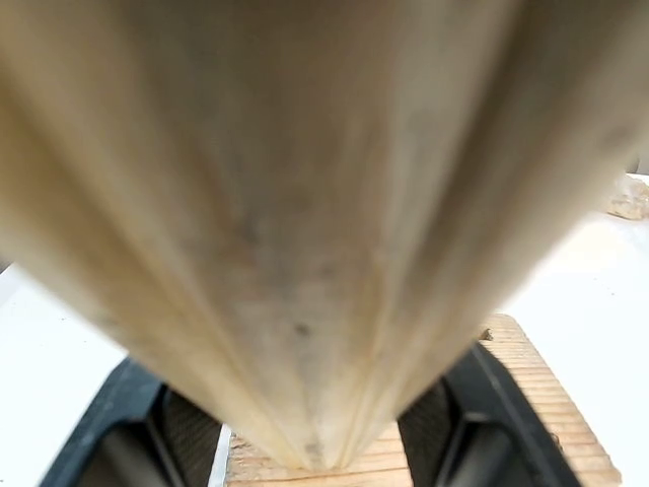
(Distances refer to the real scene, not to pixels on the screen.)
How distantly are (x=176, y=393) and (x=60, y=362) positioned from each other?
0.773ft

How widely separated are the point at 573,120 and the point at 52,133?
0.175ft

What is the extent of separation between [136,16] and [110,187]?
0.016 m

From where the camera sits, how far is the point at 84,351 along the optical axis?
0.234m

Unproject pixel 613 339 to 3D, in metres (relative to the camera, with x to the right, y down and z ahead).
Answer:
(0.276, 0.073, 0.285)

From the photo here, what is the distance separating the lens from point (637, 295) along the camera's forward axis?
13.20 inches

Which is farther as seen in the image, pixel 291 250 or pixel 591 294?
pixel 591 294

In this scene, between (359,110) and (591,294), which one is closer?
(359,110)

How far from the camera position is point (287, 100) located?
0.029 m

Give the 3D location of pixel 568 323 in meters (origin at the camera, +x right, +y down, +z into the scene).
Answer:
(0.243, 0.060, 0.297)

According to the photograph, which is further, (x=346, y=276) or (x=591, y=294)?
(x=591, y=294)

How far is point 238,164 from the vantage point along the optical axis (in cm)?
3.1

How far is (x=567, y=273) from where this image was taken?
0.357 meters

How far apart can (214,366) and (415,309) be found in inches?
1.40

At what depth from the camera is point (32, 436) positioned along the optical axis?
0.609 ft

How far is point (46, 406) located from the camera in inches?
7.88

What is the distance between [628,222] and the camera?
1.539 feet

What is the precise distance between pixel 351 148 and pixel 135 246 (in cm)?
2.7

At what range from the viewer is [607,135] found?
33 millimetres

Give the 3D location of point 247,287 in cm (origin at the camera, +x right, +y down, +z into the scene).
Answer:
(-0.9, 0.3, 3.9)

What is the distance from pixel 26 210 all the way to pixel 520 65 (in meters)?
0.054
